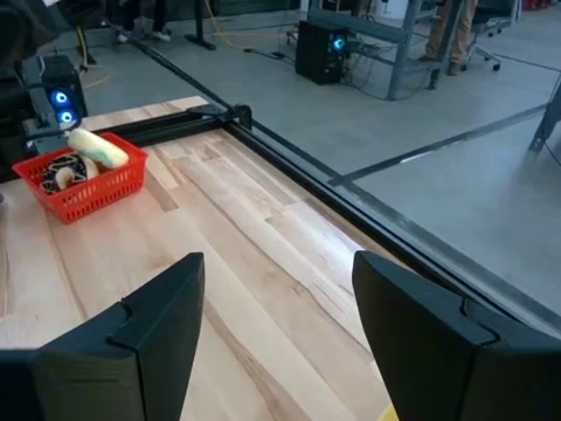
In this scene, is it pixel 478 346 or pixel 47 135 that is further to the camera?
pixel 47 135

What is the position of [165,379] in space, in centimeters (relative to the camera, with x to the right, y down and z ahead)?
(-2.2, 3.2, 7.0)

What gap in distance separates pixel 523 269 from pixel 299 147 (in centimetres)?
142.6

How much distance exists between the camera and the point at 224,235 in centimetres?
49.6

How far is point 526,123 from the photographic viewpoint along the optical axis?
3.101 metres

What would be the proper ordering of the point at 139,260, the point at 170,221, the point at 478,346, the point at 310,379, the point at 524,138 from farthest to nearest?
the point at 524,138 → the point at 170,221 → the point at 139,260 → the point at 310,379 → the point at 478,346

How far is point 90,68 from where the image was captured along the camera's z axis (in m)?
3.762

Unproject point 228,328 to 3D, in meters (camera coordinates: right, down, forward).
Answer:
(-0.053, 0.119, 0.383)

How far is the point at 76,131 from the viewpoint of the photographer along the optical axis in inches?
19.24

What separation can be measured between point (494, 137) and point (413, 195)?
1.134 metres

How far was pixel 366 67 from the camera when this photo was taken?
3698 millimetres

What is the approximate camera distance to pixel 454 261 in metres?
1.774

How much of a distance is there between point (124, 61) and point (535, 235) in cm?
396.9

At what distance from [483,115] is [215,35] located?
3347 millimetres

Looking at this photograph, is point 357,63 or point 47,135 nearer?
point 47,135

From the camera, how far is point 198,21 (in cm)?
461.9

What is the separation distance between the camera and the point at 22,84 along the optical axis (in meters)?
0.507
